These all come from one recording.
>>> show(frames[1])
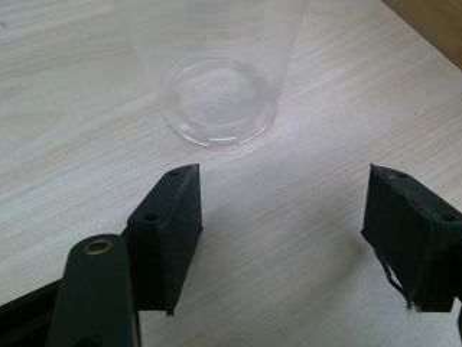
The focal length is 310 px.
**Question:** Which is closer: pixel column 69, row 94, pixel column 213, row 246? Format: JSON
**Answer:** {"answer": "pixel column 213, row 246"}

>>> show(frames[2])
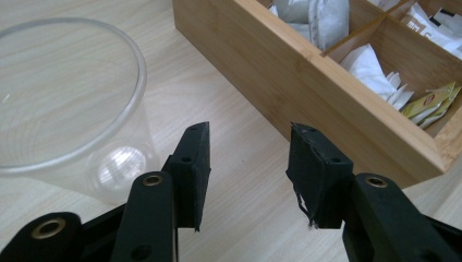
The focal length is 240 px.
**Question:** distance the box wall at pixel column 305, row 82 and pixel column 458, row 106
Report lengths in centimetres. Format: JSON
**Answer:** {"answer_cm": 8.1}

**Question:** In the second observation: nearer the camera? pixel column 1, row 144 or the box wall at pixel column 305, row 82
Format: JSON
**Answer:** {"answer": "pixel column 1, row 144"}

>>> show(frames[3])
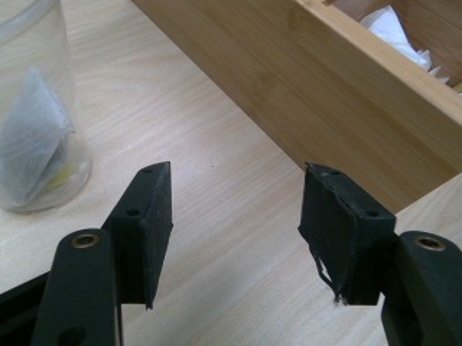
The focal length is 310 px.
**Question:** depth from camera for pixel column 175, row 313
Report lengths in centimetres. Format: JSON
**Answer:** {"answer_cm": 12.9}

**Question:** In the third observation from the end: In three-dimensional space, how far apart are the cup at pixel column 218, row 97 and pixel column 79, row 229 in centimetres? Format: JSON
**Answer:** {"answer_cm": 6.6}

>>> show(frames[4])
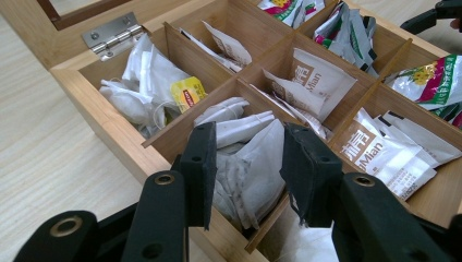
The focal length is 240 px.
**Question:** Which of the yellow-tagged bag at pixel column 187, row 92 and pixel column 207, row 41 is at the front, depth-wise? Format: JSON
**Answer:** {"answer": "yellow-tagged bag at pixel column 187, row 92"}

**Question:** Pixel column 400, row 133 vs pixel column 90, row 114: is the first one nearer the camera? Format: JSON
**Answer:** {"answer": false}

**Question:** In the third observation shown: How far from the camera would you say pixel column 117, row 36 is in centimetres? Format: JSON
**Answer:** {"answer_cm": 20.9}

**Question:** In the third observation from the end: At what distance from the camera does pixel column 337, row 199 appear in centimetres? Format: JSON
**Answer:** {"answer_cm": 7.7}

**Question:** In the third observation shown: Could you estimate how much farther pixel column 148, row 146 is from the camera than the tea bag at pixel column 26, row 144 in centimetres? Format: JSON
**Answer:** {"answer_cm": 6.8}

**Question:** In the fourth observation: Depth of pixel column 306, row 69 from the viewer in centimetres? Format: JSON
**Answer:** {"answer_cm": 18.0}

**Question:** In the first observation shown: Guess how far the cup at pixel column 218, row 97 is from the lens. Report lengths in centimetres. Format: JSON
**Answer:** {"answer_cm": 9.7}

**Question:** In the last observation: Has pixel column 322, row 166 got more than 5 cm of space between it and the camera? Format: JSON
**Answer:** {"answer": true}

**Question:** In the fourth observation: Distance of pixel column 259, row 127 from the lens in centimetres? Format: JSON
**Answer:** {"answer_cm": 14.3}

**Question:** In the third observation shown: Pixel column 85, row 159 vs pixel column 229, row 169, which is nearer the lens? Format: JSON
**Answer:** {"answer": "pixel column 85, row 159"}

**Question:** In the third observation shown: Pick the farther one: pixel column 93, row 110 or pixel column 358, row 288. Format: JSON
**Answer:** {"answer": "pixel column 93, row 110"}

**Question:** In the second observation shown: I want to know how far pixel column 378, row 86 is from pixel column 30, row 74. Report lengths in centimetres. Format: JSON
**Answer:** {"answer_cm": 18.5}

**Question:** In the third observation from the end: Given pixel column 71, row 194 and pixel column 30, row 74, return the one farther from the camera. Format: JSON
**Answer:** {"answer": "pixel column 71, row 194"}

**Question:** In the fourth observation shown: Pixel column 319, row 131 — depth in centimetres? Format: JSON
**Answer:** {"answer_cm": 16.8}

